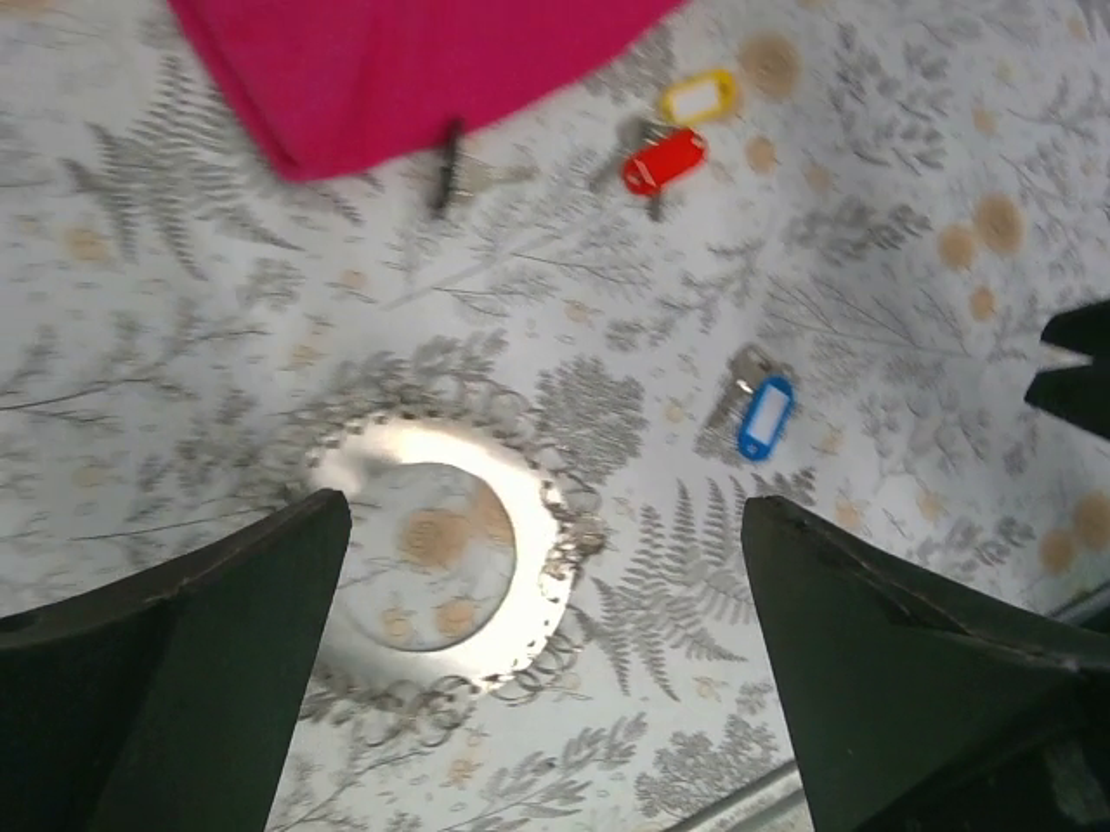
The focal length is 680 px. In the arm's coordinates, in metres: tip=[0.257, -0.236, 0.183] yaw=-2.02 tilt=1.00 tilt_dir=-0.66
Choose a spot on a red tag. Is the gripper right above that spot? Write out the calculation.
Red tag: pixel (661, 163)
Spot straight below the gripper: (434, 498)
Error right in the picture ≈ 0.111 m
Error up in the picture ≈ 0.170 m
Picture right, in the arm's axes = (cos(yaw), sin(yaw)) = (cos(-2.02), sin(-2.02)) = (-0.434, -0.901)
Picture up, in the arm's axes = (-sin(yaw), cos(yaw)) = (0.901, -0.434)
Move = error right × picture right + error up × picture up = 0.111 × (-0.434, -0.901) + 0.170 × (0.901, -0.434) = (0.105, -0.174) m
New position = tip + move = (0.257, -0.236) + (0.105, -0.174) = (0.362, -0.410) m
Distance to move = √(0.105² + (-0.174)²) = 0.203 m
Lined up (within 0.02 m)? 0.203 ≥ 0.02, so no
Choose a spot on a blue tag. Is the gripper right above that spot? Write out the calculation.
Blue tag: pixel (772, 403)
Spot straight below the gripper: (434, 498)
Error right in the picture ≈ 0.179 m
Error up in the picture ≈ 0.050 m
Picture right, in the arm's axes = (cos(yaw), sin(yaw)) = (cos(-2.02), sin(-2.02)) = (-0.434, -0.901)
Picture up, in the arm's axes = (-sin(yaw), cos(yaw)) = (0.901, -0.434)
Move = error right × picture right + error up × picture up = 0.179 × (-0.434, -0.901) + 0.050 × (0.901, -0.434) = (-0.033, -0.183) m
New position = tip + move = (0.257, -0.236) + (-0.033, -0.183) = (0.224, -0.419) m
Distance to move = √((-0.033)² + (-0.183)²) = 0.186 m
Lined up (within 0.02 m)? 0.186 ≥ 0.02, so no
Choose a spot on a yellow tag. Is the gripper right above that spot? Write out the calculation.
Yellow tag: pixel (706, 96)
Spot straight below the gripper: (434, 498)
Error right in the picture ≈ 0.139 m
Error up in the picture ≈ 0.214 m
Picture right, in the arm's axes = (cos(yaw), sin(yaw)) = (cos(-2.02), sin(-2.02)) = (-0.434, -0.901)
Picture up, in the arm's axes = (-sin(yaw), cos(yaw)) = (0.901, -0.434)
Move = error right × picture right + error up × picture up = 0.139 × (-0.434, -0.901) + 0.214 × (0.901, -0.434) = (0.132, -0.218) m
New position = tip + move = (0.257, -0.236) + (0.132, -0.218) = (0.389, -0.454) m
Distance to move = √(0.132² + (-0.218)²) = 0.255 m
Lined up (within 0.02 m)? 0.255 ≥ 0.02, so no
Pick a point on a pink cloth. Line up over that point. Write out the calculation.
Pink cloth: pixel (340, 85)
Spot straight below the gripper: (434, 498)
Error right in the picture ≈ -0.047 m
Error up in the picture ≈ 0.177 m
Picture right, in the arm's axes = (cos(yaw), sin(yaw)) = (cos(-2.02), sin(-2.02)) = (-0.434, -0.901)
Picture up, in the arm's axes = (-sin(yaw), cos(yaw)) = (0.901, -0.434)
Move = error right × picture right + error up × picture up = -0.047 × (-0.434, -0.901) + 0.177 × (0.901, -0.434) = (0.180, -0.034) m
New position = tip + move = (0.257, -0.236) + (0.180, -0.034) = (0.437, -0.270) m
Distance to move = √(0.180² + (-0.034)²) = 0.183 m
Lined up before the move (within 0.02 m)? 0.183 ≥ 0.02, so no
